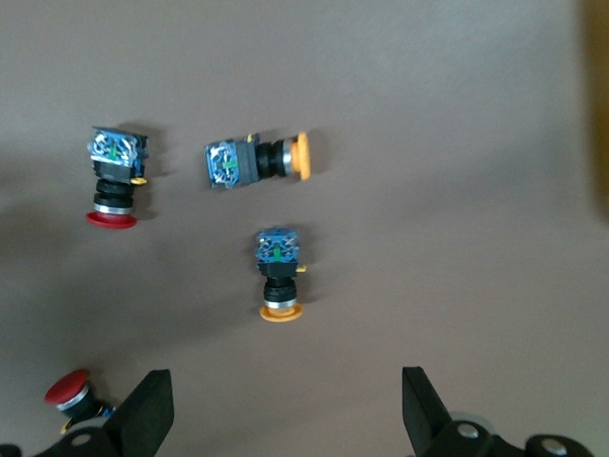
Where along the depth axis is pixel x=3, y=248, counting from the camera, in millimeters?

354 mm

Where along the depth axis is pixel x=190, y=260, counting from the camera, in millimeters?

357 mm

Where along the depth axis is pixel x=386, y=25, counting from the camera, in millimeters?

302 mm

Where along the depth axis is pixel x=290, y=444, counting from the camera, in millimeters?

416 mm

Where along the depth axis is pixel x=606, y=440, counting from the camera, in millimeters?

412 mm

Where along the depth axis is pixel x=407, y=325, counting from the camera, in millimeters?

375 mm

For this image, is pixel x=553, y=94 less than 400 mm away from the camera? Reply YES or NO.

YES

I'm wondering how far pixel x=606, y=440 is from pixel x=290, y=444. (Unit: millimeters)

342 mm

